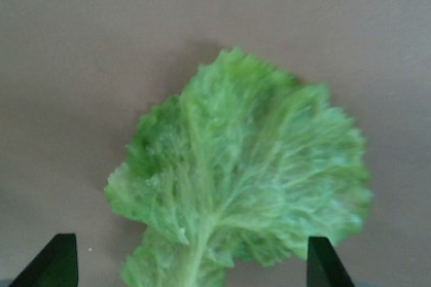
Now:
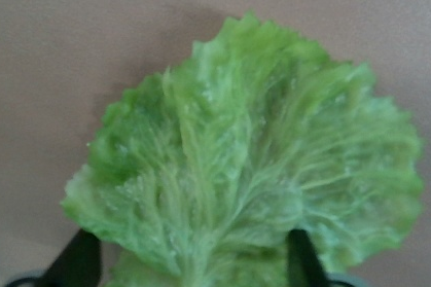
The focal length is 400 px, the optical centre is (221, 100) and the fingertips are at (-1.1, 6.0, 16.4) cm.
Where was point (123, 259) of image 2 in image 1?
[149, 231]
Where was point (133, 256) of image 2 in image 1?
[154, 230]
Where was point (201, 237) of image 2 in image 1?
[204, 219]
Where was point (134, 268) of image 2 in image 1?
[156, 237]
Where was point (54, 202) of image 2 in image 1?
[99, 188]
